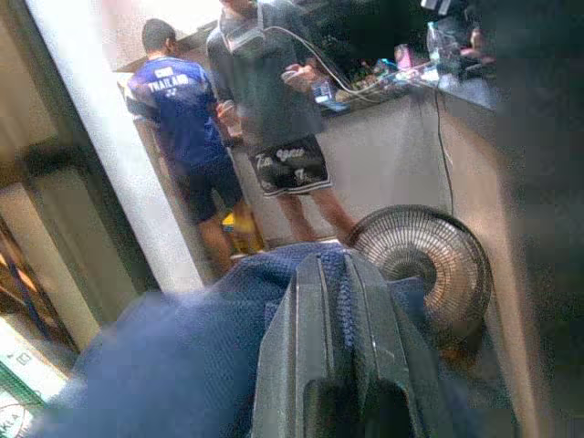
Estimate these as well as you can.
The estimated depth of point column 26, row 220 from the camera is 1010 millimetres.
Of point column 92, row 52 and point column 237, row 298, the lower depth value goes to point column 237, row 298.
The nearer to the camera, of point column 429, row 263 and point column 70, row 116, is point column 429, row 263.
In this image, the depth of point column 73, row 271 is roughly 982 millimetres.
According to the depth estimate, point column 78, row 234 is 1001 millimetres from the camera.
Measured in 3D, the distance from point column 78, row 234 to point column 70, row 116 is 337 millimetres.
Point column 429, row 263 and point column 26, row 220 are 1052 millimetres apart.
